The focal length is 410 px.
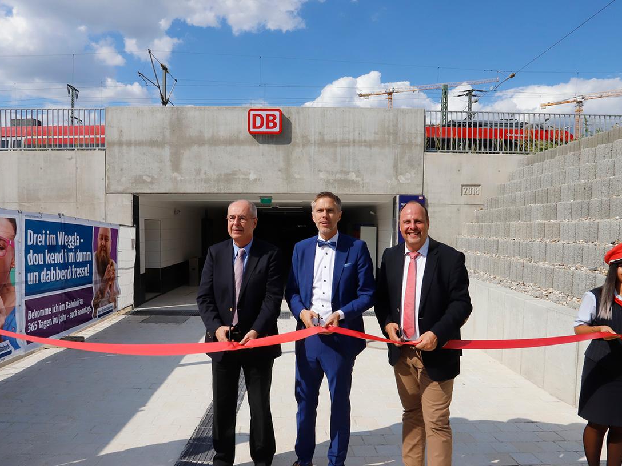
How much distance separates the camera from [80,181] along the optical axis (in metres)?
9.25

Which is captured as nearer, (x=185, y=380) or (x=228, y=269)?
(x=228, y=269)

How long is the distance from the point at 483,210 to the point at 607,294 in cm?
746

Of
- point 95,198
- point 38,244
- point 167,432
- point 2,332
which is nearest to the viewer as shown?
point 2,332

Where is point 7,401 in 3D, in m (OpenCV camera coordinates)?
(-3.18, 1.77, 4.10)

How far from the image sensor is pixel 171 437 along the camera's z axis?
136 inches

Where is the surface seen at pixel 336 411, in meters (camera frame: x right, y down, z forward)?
(0.17, 1.22, 2.79)

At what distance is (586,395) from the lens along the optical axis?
279 cm

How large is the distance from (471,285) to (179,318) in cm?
587

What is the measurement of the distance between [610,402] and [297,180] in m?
7.61

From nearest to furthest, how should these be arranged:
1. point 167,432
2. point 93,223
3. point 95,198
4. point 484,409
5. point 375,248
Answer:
point 167,432 < point 484,409 < point 93,223 < point 95,198 < point 375,248

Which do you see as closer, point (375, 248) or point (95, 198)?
point (95, 198)

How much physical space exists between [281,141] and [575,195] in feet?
19.2

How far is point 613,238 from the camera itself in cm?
540

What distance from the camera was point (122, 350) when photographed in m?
2.95

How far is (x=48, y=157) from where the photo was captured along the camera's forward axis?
9.21 m

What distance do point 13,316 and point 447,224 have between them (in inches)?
345

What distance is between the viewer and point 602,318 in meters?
2.70

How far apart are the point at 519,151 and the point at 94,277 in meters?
9.89

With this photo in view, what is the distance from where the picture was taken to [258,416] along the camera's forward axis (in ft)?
9.33

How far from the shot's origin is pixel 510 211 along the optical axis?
8423mm

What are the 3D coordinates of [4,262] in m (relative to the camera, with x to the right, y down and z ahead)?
(-3.59, 0.34, 4.58)

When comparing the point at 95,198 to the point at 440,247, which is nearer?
the point at 440,247
